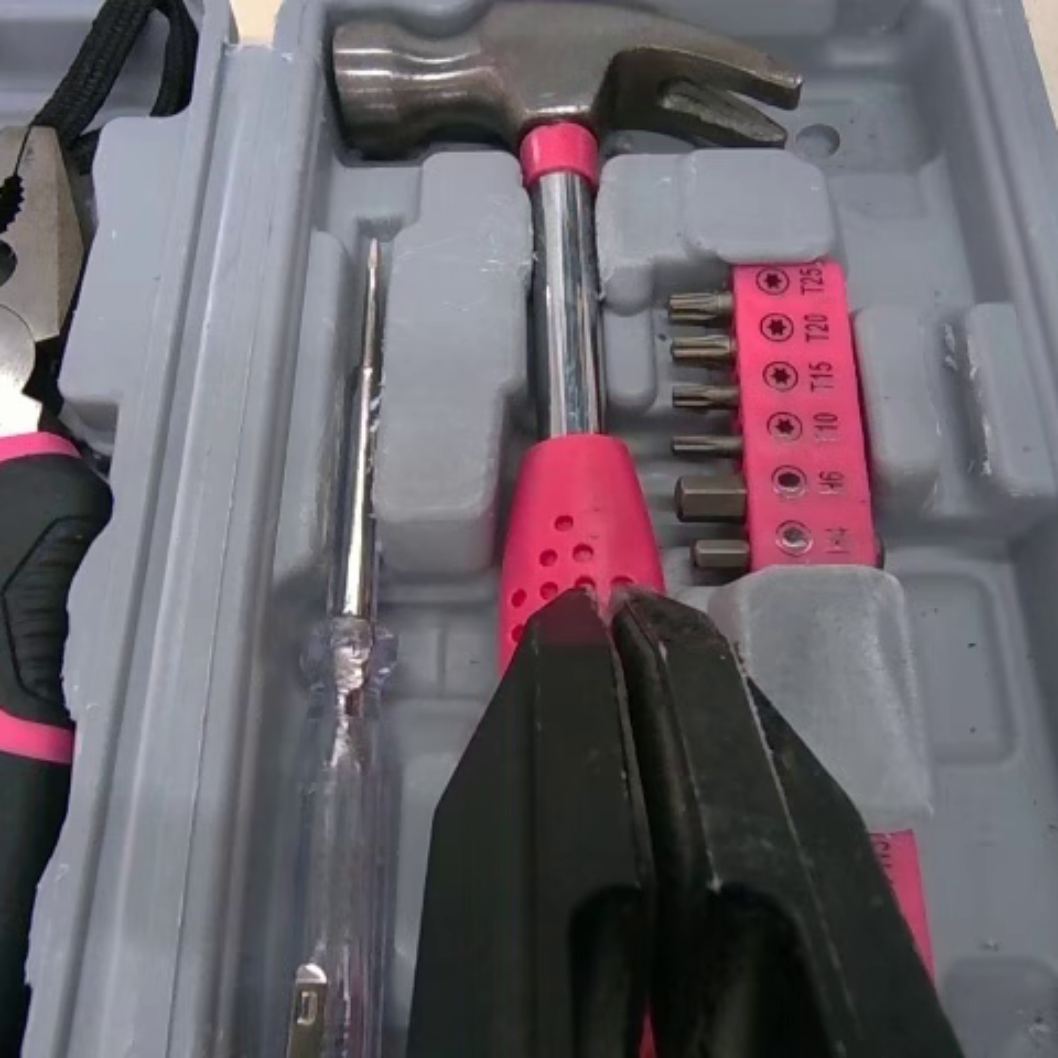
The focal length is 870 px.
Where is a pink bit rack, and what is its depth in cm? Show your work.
Pixel: (761, 422)
Edges: (738, 419), (859, 411)
Size in pixels = √((859 − 738)² + (419 − 411)²) = 121 px
Physical size ≈ 1.6 cm
Depth = focal length × physical size ÷ size in pixels = 870 × 1.6 ÷ 121 = 11.5 cm
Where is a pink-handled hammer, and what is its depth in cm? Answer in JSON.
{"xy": [563, 331], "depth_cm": 12.4}
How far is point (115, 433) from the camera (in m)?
0.123
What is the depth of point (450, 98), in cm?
13.8
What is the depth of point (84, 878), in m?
0.096
